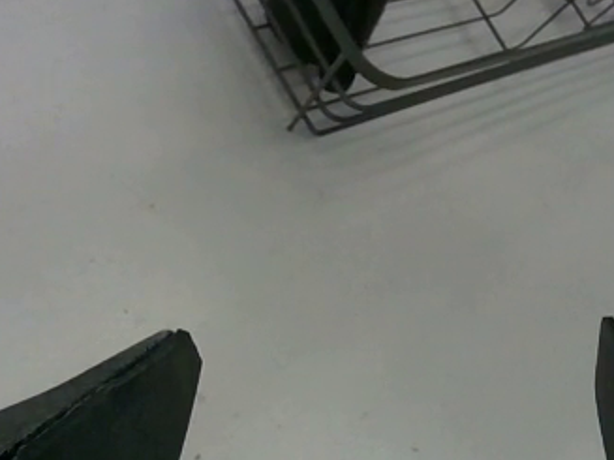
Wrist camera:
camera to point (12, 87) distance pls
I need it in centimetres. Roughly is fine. 40 cm.
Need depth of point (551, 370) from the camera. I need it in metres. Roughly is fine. 0.47 m.
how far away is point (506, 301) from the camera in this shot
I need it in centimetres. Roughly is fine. 48 cm.
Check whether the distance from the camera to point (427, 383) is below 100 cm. Yes.
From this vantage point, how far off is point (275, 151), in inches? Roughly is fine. 18 in.
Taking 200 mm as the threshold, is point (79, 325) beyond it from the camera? Yes.
